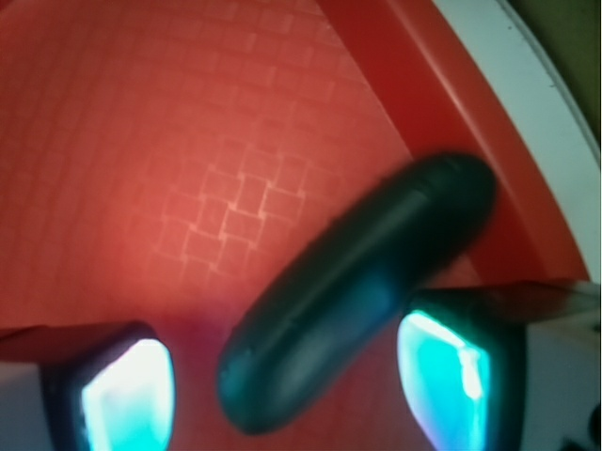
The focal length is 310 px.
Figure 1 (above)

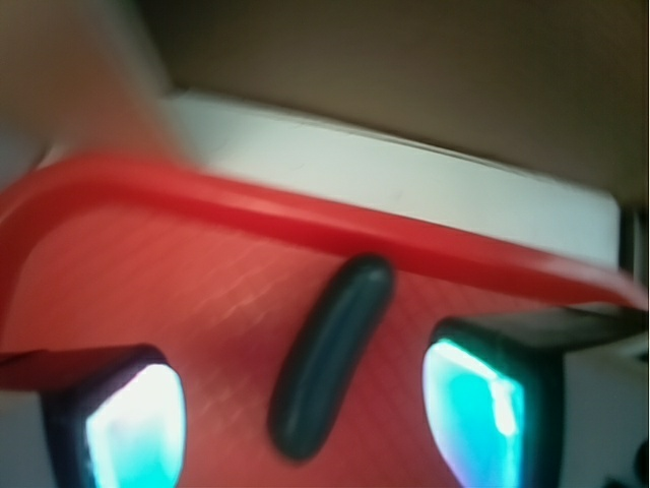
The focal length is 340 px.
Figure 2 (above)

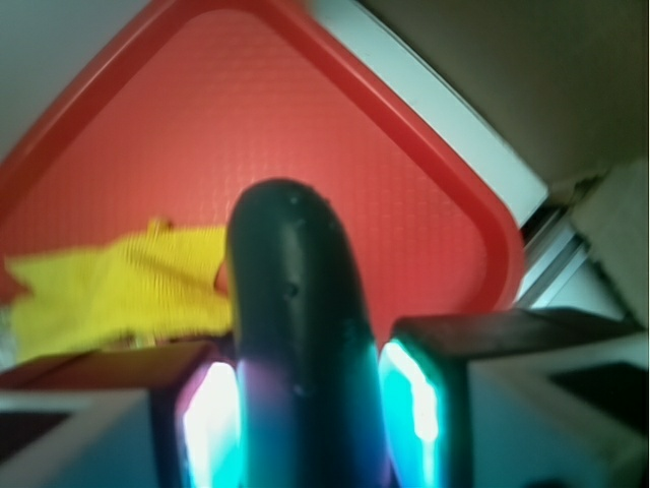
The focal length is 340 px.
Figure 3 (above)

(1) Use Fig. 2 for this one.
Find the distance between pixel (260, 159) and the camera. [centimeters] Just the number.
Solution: 14.2
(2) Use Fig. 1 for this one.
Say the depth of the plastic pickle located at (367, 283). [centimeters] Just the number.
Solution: 7.9
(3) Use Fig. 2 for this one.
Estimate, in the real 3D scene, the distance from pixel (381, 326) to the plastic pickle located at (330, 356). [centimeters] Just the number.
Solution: 2.8
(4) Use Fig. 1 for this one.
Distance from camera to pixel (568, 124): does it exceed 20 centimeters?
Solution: nope
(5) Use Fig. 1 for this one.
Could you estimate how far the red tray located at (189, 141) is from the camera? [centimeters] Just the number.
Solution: 9.7
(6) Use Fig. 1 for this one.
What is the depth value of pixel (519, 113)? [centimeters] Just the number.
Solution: 9.4
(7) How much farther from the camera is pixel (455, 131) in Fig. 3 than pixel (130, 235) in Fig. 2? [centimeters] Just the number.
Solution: 10.1
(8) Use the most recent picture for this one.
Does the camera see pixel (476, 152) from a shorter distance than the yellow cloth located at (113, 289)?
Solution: nope
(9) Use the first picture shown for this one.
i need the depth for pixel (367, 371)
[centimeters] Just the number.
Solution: 9.1
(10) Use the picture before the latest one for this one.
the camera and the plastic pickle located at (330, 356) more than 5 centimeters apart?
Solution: yep
